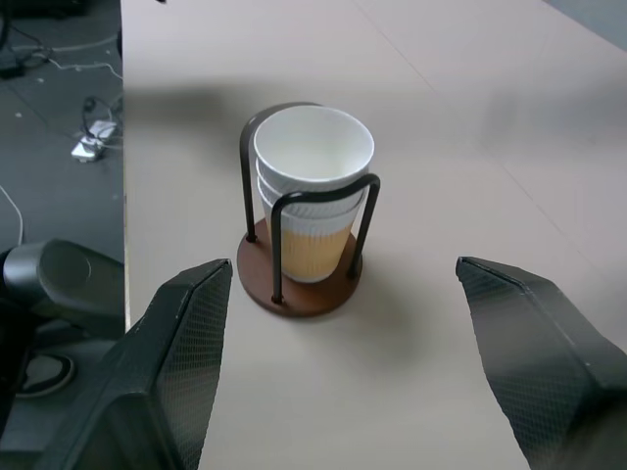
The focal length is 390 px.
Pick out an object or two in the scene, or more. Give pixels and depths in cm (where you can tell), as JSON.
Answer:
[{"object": "paper cups", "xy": [310, 253], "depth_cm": 25.7}, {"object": "wire cup holder", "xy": [309, 300]}]

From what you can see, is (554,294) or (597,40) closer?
(554,294)

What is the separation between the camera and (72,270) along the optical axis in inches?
18.02

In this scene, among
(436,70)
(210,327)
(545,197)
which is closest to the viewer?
(210,327)

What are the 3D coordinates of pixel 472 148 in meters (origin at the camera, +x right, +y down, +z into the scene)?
(0.179, -0.094, 0.419)

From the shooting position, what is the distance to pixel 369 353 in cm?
27.7

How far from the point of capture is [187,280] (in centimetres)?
8.1

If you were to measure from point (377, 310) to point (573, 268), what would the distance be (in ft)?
0.60

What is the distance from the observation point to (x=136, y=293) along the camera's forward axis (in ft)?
0.97

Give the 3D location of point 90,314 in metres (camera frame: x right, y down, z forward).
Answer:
(-0.266, 0.098, 0.467)

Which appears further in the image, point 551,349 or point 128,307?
point 128,307

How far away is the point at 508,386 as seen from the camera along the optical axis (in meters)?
0.08

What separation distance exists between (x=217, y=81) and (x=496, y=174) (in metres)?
0.34

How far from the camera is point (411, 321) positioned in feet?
0.96

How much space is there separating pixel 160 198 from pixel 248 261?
11.7cm

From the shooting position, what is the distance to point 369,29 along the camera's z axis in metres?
0.57

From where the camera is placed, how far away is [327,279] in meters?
0.30

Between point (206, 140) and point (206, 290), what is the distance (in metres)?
0.35
